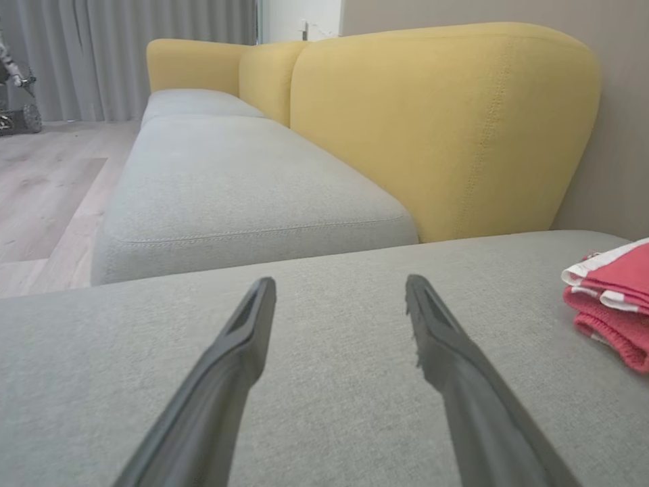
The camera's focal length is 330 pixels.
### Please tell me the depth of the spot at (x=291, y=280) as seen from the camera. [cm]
33.7 cm

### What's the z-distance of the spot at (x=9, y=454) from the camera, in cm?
16.5 cm

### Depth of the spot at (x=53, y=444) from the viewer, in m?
0.171 m

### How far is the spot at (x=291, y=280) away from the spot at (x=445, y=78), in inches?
20.4 in

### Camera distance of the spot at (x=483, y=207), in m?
0.620 m

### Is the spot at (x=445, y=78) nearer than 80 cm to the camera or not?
yes

